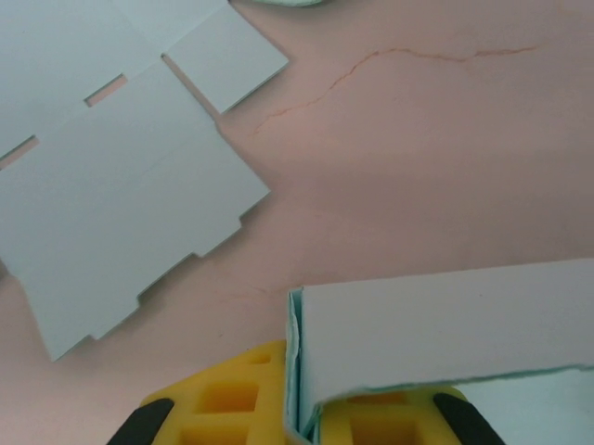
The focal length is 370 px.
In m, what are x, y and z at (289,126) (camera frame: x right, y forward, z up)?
(-0.003, 0.152, 0.040)

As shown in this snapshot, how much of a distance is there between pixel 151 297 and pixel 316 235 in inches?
2.65

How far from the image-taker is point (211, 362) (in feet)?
0.438

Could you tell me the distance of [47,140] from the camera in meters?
0.151

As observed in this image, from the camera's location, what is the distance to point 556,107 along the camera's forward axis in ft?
0.496

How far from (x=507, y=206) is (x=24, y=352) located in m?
0.193

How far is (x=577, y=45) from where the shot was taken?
157 millimetres

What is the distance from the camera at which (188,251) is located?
13.4 cm

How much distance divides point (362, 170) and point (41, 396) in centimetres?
14.8

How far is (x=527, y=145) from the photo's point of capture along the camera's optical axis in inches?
5.83

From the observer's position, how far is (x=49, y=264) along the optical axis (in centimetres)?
13.9

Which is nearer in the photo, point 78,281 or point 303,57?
point 78,281

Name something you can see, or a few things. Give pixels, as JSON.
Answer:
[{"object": "paper box", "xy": [445, 324]}]

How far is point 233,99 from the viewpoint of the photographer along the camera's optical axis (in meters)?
0.151

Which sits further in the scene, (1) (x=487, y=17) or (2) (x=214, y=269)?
(1) (x=487, y=17)

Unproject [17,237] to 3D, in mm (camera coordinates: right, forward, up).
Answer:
(-111, 143, -6)
